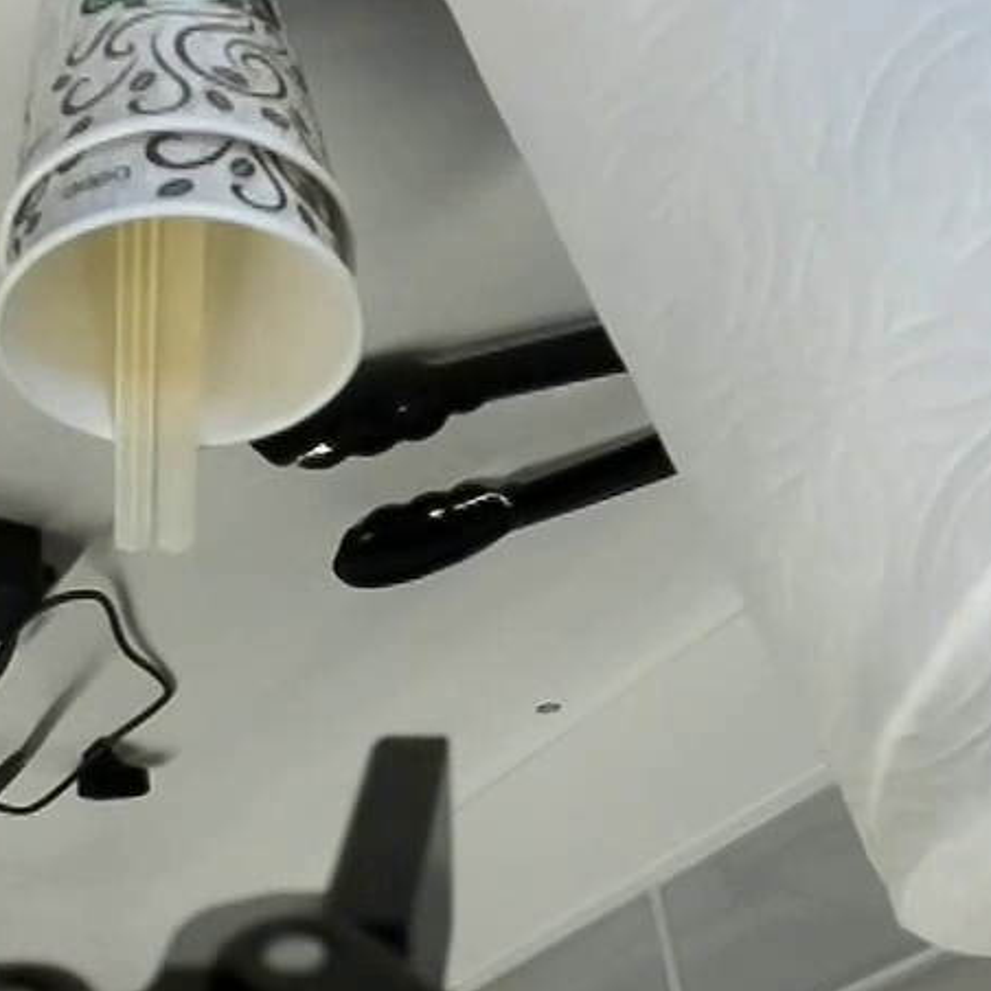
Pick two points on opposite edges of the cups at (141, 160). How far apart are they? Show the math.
Real size ≈ 7.2 cm
Edge pixels: (21, 153), (330, 171)
Size in pixels = √((330 − 21)² + (171 − 153)²) = 310 px
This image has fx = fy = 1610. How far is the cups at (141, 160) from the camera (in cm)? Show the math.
Depth = focal length × real size / size in pixels = 1610 × 7.2 / 310 = 37.4 cm
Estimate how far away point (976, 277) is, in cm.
26.7
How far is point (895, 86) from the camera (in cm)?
27.6
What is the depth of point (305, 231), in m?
0.379
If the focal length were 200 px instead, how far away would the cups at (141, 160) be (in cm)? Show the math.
Depth = focal length × real size / size in pixels = 200 × 7.2 / 310 = 4.6 cm
